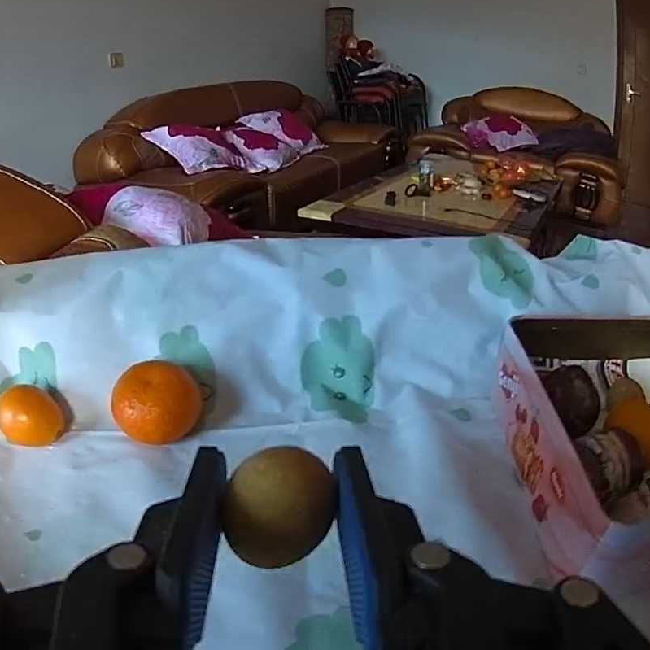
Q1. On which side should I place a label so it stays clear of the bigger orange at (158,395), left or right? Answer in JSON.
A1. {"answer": "right"}

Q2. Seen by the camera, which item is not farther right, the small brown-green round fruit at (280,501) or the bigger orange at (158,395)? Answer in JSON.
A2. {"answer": "the bigger orange"}

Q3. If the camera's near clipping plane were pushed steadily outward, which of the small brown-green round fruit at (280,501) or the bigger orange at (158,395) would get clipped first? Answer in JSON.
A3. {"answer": "the small brown-green round fruit"}

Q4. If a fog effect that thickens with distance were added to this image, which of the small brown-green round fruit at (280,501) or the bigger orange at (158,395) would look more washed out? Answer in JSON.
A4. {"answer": "the bigger orange"}

